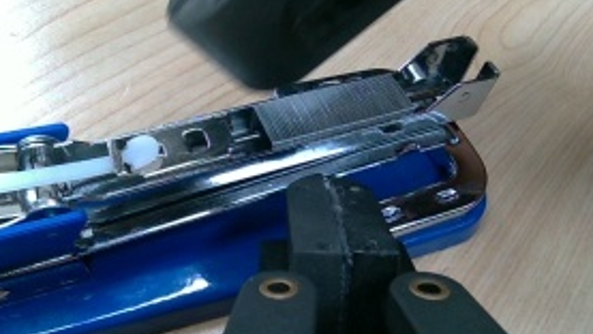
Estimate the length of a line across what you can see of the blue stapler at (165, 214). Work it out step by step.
True size ≈ 4.4 cm
Opposite edges: (148, 130), (187, 323)
Size in pixels = √((187 - 148)² + (323 - 130)²) = 197 px
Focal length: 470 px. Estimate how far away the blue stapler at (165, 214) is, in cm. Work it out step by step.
Depth = focal length · true size / size in pixels = 470 · 4.4 / 197 = 10.5 cm
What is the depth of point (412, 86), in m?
0.11
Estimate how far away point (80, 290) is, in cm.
10.0
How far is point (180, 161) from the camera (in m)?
0.10
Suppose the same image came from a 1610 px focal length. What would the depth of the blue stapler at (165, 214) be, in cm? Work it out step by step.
Depth = focal length · true size / size in pixels = 1610 · 4.4 / 197 = 36.0 cm
